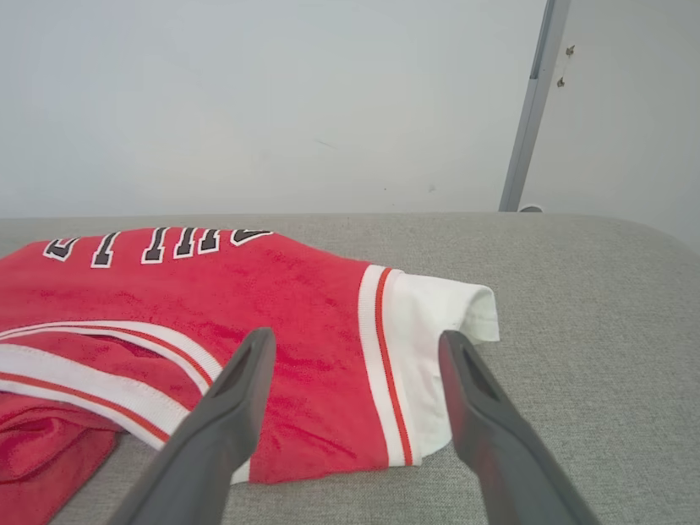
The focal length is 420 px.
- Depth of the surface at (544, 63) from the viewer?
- 0.519 metres
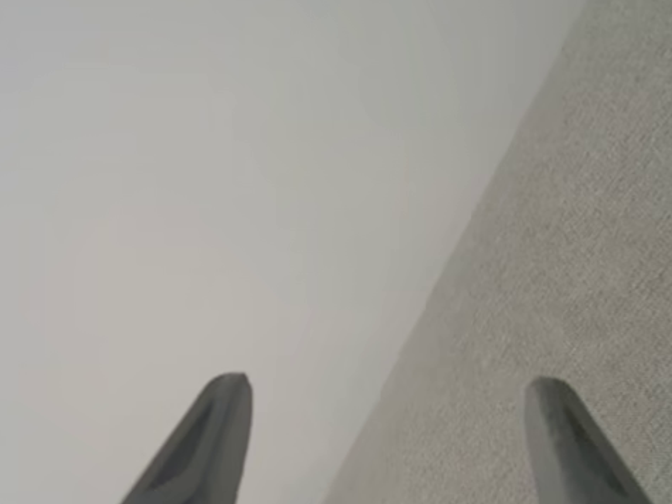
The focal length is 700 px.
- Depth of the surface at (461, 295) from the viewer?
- 0.372 metres
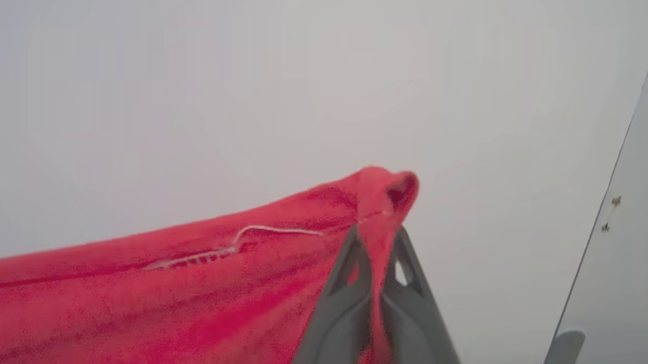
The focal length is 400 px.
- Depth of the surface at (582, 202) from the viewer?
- 0.338 metres
